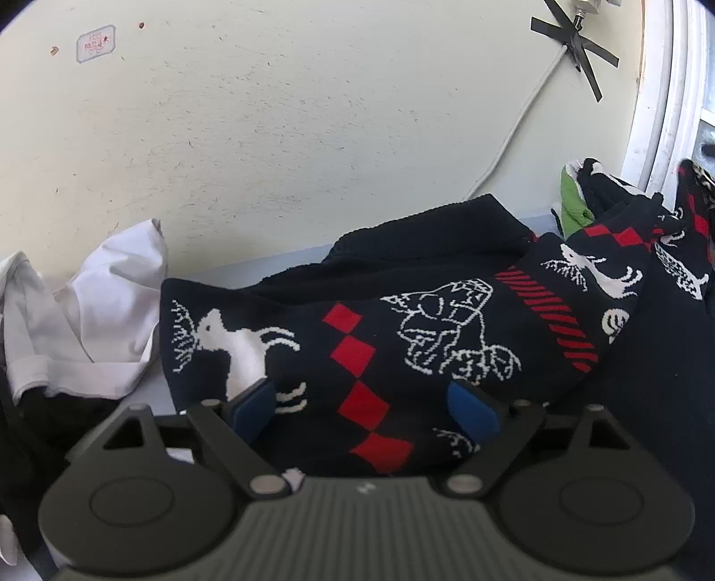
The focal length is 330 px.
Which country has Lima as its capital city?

Peru

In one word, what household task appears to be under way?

Laundry

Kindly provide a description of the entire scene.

A gripper with two blue-tipped fingers is positioned before a dark textile decorated with white animal figures and red diamonds. Further fabric lies around it, including white cloth on the left. Behind the fabric stands an off-white wall, with a white cable and crossed strips of black tape near the upper right.

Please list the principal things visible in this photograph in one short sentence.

The photograph shows patterned dark fabric, white cloth, a green and white cloth, a pale wall with a small sticker, a taped cable, and a two-fingered gripper.

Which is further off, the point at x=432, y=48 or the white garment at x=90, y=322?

The point at x=432, y=48.

